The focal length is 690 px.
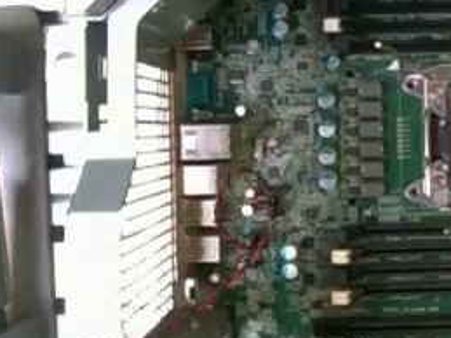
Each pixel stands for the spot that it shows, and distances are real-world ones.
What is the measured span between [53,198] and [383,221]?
18.4 centimetres

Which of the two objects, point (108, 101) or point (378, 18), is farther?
point (378, 18)

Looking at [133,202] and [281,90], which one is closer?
[133,202]

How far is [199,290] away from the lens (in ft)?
1.190

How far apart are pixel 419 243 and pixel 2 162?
0.226m

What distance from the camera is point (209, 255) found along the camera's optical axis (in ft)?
1.162

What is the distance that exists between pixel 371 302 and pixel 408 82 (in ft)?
0.379

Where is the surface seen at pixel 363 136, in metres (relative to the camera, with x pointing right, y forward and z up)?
(0.071, 0.349, 0.016)

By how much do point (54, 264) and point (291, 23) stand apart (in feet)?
0.611

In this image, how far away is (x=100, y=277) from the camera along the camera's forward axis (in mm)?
220

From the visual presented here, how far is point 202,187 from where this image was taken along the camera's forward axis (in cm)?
34.1

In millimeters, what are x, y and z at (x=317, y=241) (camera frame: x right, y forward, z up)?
(48, 359, -37)

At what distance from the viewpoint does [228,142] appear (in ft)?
1.100

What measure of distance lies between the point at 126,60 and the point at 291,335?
0.193 meters

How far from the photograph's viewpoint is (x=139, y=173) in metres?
0.286

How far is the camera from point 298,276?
36.2 centimetres

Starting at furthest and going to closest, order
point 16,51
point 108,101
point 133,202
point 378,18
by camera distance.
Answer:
point 16,51, point 378,18, point 133,202, point 108,101

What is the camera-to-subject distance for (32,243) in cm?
40.0

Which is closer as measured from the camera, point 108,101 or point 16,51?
point 108,101

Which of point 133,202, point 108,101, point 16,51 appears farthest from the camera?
point 16,51

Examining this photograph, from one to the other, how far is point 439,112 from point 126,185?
18.5cm

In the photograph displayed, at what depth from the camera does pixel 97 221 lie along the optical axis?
219 millimetres

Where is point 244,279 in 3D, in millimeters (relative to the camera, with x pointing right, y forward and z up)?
(11, 368, -57)
